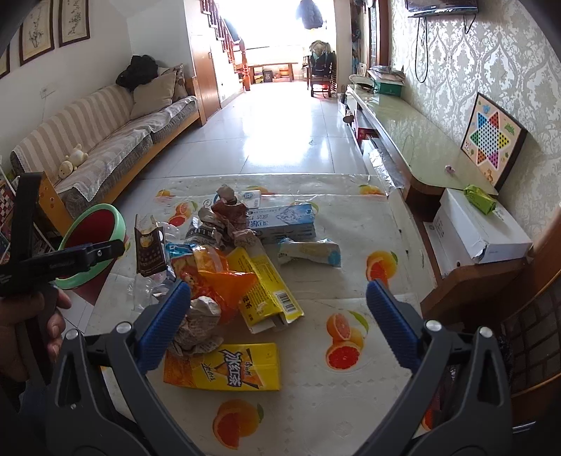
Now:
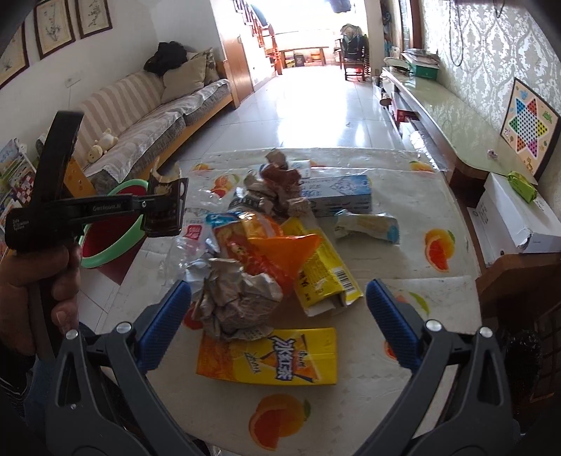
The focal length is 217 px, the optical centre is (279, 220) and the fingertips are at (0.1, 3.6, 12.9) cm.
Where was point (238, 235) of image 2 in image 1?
[191, 267]
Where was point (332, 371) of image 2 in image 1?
[274, 379]
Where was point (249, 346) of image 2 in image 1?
[205, 357]
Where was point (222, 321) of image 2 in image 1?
[180, 342]
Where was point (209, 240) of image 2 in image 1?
[169, 267]
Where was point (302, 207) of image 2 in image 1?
[247, 238]
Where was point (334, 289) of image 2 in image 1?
[273, 310]
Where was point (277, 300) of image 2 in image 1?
[217, 315]
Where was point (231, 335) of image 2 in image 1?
[191, 351]
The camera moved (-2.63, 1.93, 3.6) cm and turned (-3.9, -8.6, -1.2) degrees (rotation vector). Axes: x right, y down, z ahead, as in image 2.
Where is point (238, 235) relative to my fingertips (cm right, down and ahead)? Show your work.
Match in image 1: (191, 267)
Lens distortion: too large to triangulate
Estimated depth ≈ 21.5 cm
Right of the camera = (x − centre x) × depth / focal length = (238 − 279) × 21.5 / 217 = -4.1 cm
Down from the camera = (y − centre y) × depth / focal length = (235 − 220) × 21.5 / 217 = 1.5 cm
From the fingertips = (right, down, depth) − fingertips = (-4.1, 1.5, 21.5) − (0.1, 3.6, 12.9) = (-4.2, -2.1, 8.6) cm
Would closing now pinch that exact spot? no
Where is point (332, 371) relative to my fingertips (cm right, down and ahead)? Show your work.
Match in image 1: (274, 379)
Lens distortion: too large to triangulate
Estimated depth ≈ 14.4 cm
Right of the camera ≈ 4.5 cm
Down from the camera ≈ 12.7 cm
From the fingertips = (right, down, depth) − fingertips = (4.5, 12.7, 14.4) − (0.1, 3.6, 12.9) = (4.4, 9.1, 1.5) cm
Would closing now pinch that exact spot? no
